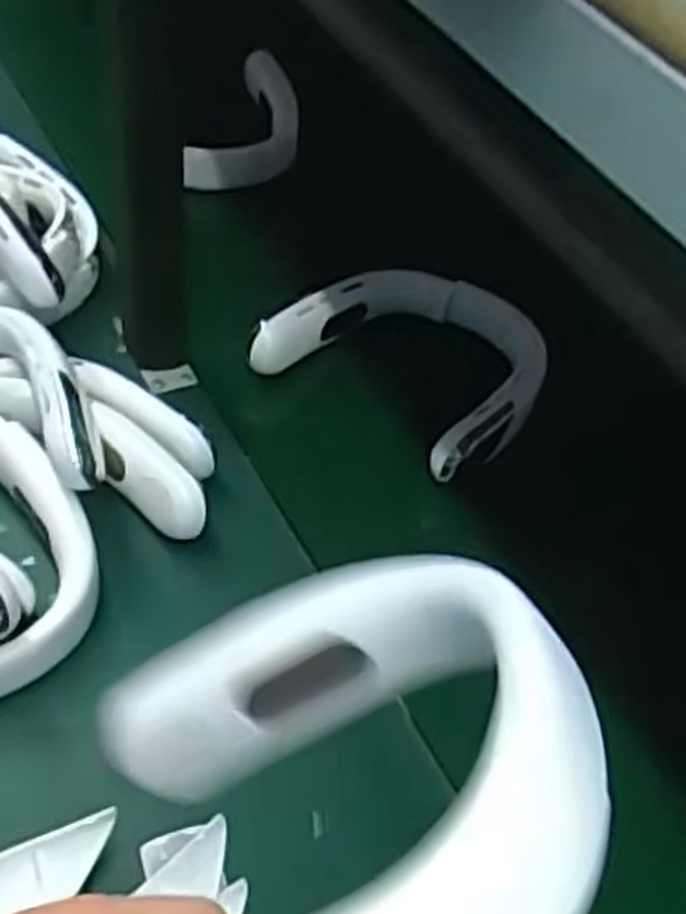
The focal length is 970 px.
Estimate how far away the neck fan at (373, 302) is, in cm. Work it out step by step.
Edges: (291, 304), (514, 437)
Actual size ~ 22.3 cm
Size in the image = sqrt((514 - 291)**2 + (437 - 304)**2) = 260 px
Depth = focal length * actual size / size in the image = 970 * 22.3 / 260 = 83.2 cm
